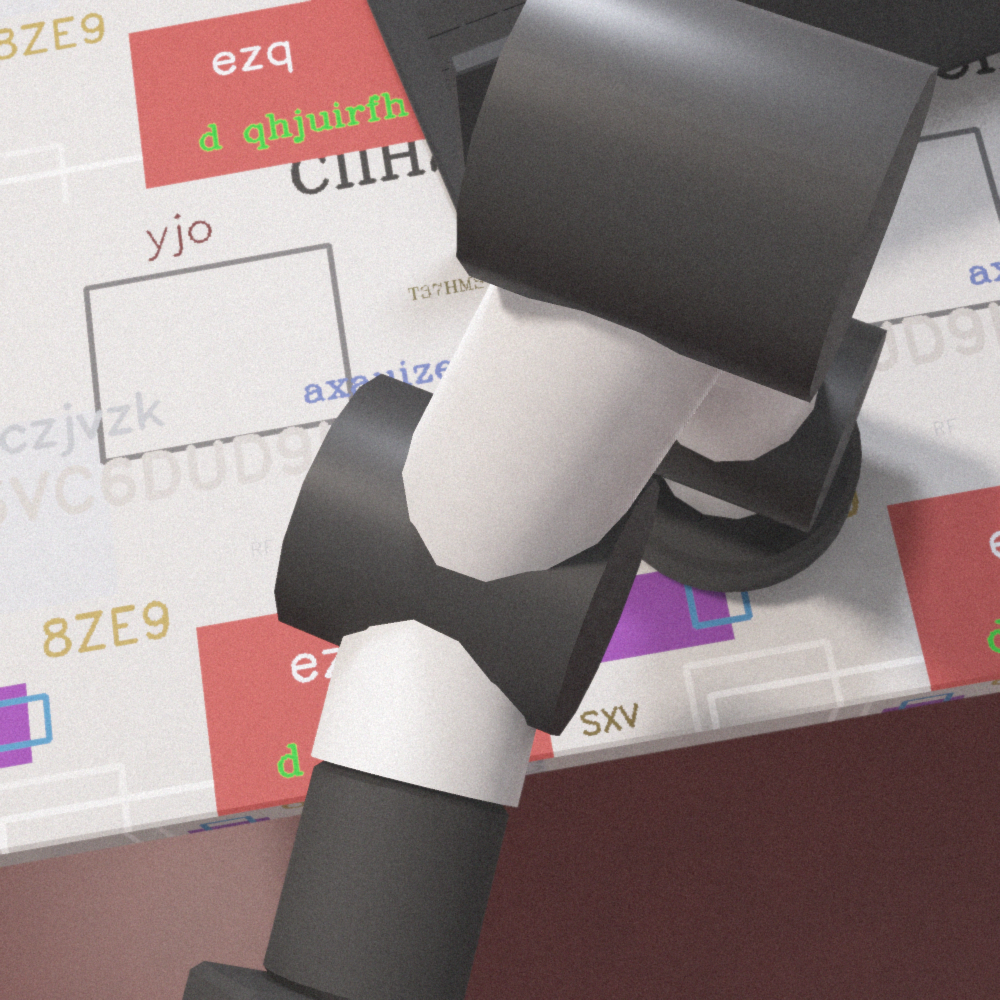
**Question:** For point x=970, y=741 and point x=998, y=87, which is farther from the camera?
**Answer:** Point x=970, y=741.

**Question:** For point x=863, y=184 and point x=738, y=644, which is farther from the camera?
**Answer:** Point x=738, y=644.

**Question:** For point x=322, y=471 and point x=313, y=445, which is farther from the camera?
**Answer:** Point x=313, y=445.

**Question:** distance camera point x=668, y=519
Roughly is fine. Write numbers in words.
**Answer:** Eighty centimetres.

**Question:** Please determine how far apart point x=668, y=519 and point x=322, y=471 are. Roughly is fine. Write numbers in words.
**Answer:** Twenty-seven centimetres.

